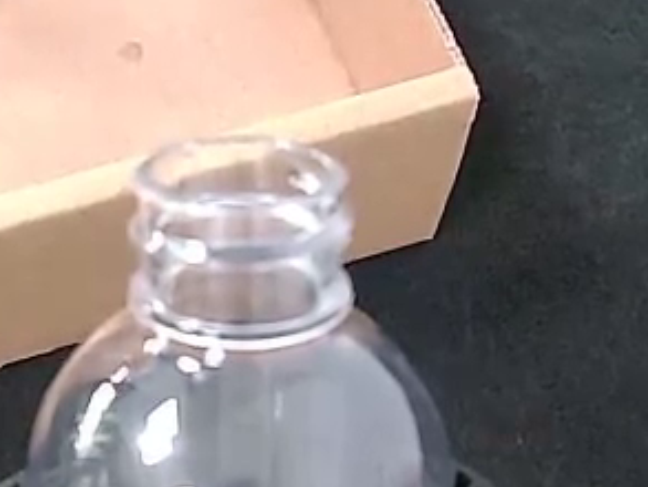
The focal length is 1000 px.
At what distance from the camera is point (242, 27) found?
247mm

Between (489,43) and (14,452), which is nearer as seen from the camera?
(14,452)

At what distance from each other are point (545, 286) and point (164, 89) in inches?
3.87

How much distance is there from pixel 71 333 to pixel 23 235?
4.0 centimetres

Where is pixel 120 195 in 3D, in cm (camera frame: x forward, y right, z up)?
(17.7, -3.6, 0.8)

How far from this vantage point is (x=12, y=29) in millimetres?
244

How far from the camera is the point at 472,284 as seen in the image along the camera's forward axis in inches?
8.70

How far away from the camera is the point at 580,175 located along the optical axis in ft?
0.770

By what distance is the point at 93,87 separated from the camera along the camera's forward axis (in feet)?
0.780

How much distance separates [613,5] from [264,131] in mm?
117

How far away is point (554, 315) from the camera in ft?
0.717

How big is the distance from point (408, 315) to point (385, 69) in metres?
0.052

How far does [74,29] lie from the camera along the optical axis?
0.243 meters

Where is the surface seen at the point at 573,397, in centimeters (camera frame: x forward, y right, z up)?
(21.0, 5.2, -3.2)

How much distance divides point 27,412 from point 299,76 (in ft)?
0.334

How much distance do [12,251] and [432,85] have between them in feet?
0.265

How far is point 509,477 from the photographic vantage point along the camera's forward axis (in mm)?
201

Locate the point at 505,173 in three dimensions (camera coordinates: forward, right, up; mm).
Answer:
(234, 41, 16)

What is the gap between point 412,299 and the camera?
219 millimetres
